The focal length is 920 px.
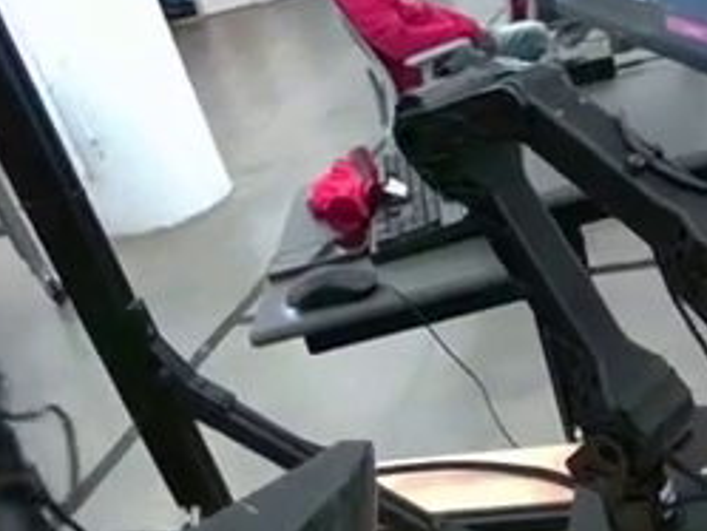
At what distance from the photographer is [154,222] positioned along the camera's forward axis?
15.384 ft

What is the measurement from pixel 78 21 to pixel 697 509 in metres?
4.065

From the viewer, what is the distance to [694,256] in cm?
52.6

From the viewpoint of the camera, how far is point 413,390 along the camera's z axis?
8.770 ft

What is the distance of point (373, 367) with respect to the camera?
287.1 cm

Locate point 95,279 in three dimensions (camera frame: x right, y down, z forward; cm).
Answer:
(-18.2, 1.2, 72.1)

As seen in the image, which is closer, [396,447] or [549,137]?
[549,137]

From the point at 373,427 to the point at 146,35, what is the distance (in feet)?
8.403

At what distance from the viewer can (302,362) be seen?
120.72 inches

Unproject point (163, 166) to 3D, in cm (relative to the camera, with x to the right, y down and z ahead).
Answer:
(-84.2, -44.9, 453.5)

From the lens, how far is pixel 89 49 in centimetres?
435.0

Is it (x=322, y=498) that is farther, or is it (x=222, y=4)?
(x=222, y=4)

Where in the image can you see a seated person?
(396, 4)

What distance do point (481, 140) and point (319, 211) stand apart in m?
0.840

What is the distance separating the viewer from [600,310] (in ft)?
2.152

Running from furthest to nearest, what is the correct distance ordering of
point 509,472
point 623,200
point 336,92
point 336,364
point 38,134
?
point 336,92, point 336,364, point 509,472, point 38,134, point 623,200

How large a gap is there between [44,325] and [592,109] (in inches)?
148.04

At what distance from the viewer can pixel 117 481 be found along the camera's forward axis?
9.338 feet
